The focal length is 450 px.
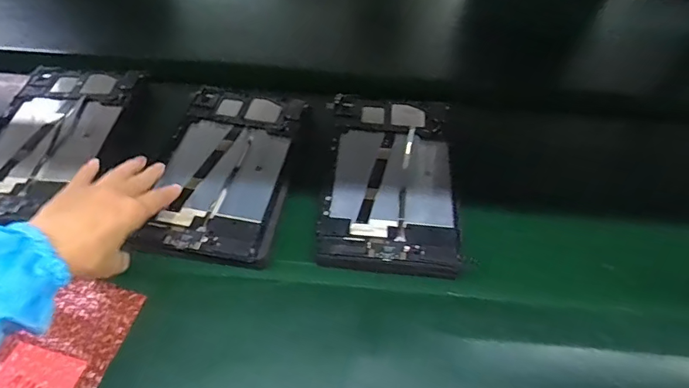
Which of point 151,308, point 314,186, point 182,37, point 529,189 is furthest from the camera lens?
point 182,37

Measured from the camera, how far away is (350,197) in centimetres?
49.0

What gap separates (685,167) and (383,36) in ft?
2.294

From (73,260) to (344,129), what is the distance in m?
0.321

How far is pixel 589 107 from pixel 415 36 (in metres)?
0.495

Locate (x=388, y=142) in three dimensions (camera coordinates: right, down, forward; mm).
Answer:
(54, -63, 542)

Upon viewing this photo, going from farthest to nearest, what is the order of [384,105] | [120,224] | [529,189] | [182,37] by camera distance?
[182,37]
[529,189]
[384,105]
[120,224]

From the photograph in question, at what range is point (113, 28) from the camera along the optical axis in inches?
34.55

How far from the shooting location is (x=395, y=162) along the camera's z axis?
518 millimetres

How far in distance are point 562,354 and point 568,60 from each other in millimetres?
538

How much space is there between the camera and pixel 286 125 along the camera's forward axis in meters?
0.551

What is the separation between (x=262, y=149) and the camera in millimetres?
529

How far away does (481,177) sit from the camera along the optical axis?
0.738 metres

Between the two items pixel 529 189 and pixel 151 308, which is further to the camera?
pixel 529 189

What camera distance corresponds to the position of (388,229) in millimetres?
462

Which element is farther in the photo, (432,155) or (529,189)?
(529,189)

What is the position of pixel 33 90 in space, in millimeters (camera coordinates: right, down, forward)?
(-402, -134, 577)

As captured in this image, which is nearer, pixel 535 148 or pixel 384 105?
pixel 384 105

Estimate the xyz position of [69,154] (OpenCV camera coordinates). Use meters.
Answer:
(-0.317, -0.046, 0.515)

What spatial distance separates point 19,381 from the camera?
1.242 ft

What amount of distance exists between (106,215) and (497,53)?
73.9 centimetres

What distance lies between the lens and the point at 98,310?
0.417 meters

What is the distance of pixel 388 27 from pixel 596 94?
54.4 cm
